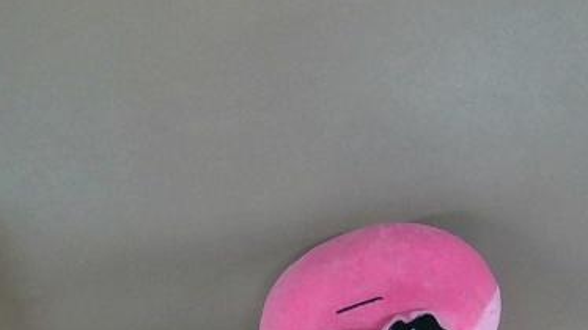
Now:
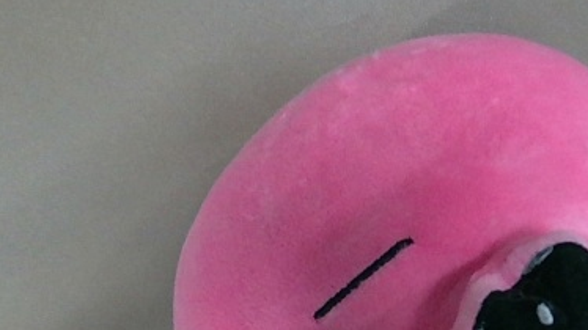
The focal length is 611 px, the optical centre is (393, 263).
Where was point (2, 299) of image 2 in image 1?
[174, 261]
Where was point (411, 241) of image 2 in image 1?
[382, 298]
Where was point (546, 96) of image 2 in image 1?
[456, 267]
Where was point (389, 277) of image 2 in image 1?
[369, 307]
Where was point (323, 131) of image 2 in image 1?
[366, 247]
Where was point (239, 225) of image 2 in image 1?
[320, 269]
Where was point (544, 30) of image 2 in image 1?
[484, 240]
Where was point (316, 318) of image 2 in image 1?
[337, 313]
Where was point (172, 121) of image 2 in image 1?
[298, 213]
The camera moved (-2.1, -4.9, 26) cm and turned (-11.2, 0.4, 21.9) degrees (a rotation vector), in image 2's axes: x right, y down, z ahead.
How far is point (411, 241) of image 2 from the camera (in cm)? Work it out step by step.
In image 1: (382, 298)
Lens distortion: small
Without the rotation = (382, 298) rotated by (11.2, -0.4, -21.9) degrees = (369, 183)
Parallax in y = 183 - 241 = -58 px
Pixels from centre = 183 - 263 = -80 px
Depth = (focal length · move down - pixels from centre · move ahead) / parallax = (611 · (-4.9) - (-80) · 26) / (-58) = (-2993.9 - (-2080)) / (-58) = -913.9 / (-58) = 15.8 cm
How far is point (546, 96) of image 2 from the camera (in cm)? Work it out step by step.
In image 1: (456, 267)
Lens distortion: small
Without the rotation = (456, 267) rotated by (11.2, -0.4, -21.9) degrees = (427, 125)
Parallax in x = 427 - 546 = -119 px
Pixels from centre = 427 - 393 = 34 px
Depth = (focal length · move right - pixels from centre · move ahead) / parallax = (611 · (-2.1) - 34 · 26) / (-119) = (-1283.1 - 884) / (-119) = -2167.1 / (-119) = 18.2 cm
